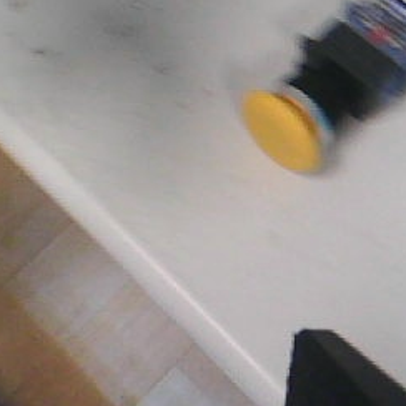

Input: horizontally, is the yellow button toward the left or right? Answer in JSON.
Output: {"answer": "right"}
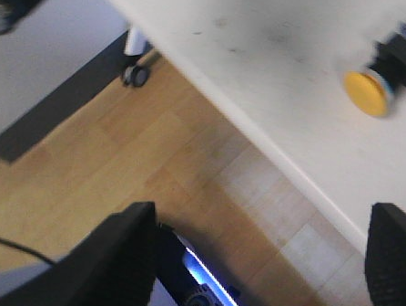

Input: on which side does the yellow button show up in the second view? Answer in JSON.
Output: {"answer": "right"}
